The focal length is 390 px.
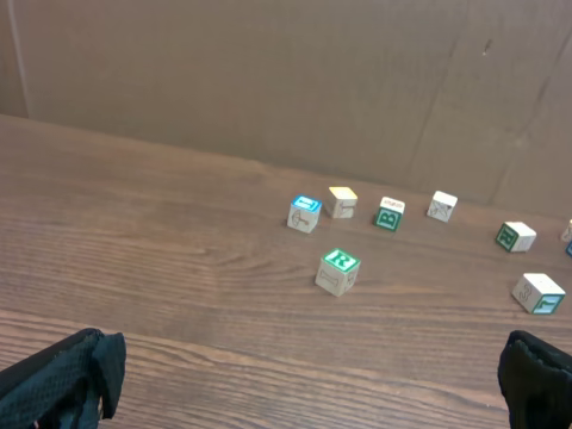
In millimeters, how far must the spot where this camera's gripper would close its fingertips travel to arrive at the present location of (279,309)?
255

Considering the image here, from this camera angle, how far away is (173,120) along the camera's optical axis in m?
0.623

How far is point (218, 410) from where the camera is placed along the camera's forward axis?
256 millimetres

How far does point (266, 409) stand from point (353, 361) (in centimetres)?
8.3

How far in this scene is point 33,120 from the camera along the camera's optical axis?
2.024 ft

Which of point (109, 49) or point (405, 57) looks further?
point (109, 49)

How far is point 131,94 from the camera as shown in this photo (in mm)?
611

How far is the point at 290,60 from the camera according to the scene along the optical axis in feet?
1.807

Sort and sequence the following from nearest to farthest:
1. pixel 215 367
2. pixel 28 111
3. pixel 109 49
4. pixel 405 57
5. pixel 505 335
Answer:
1. pixel 215 367
2. pixel 505 335
3. pixel 405 57
4. pixel 109 49
5. pixel 28 111

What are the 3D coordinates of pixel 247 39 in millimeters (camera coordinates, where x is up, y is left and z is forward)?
(246, 54, 546)

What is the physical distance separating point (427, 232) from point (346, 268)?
0.639 feet

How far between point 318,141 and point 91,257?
1.212ft

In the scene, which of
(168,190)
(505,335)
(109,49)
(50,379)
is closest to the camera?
(50,379)

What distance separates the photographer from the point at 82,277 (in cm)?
34.0

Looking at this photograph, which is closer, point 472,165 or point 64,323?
point 64,323

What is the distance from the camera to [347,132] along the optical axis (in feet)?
1.941

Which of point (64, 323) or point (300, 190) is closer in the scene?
point (64, 323)

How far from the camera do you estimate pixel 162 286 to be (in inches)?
13.66

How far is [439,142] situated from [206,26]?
37.8 cm

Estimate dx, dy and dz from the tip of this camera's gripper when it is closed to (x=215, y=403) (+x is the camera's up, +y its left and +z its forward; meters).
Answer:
(-0.093, 0.049, 0.164)

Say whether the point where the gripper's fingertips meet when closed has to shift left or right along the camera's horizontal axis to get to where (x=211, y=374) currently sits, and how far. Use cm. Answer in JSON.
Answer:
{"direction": "left", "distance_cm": 5.5}

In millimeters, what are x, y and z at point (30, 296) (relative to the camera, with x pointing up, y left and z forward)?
(-65, 205, 313)

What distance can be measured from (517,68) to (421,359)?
0.428 meters

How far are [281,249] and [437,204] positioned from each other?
247 mm

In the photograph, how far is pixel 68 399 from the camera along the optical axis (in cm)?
8.2

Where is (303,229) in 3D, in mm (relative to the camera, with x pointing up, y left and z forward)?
(-18, -21, 462)

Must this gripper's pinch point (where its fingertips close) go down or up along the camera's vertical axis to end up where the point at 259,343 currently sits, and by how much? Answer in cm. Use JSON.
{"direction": "down", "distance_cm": 6.9}
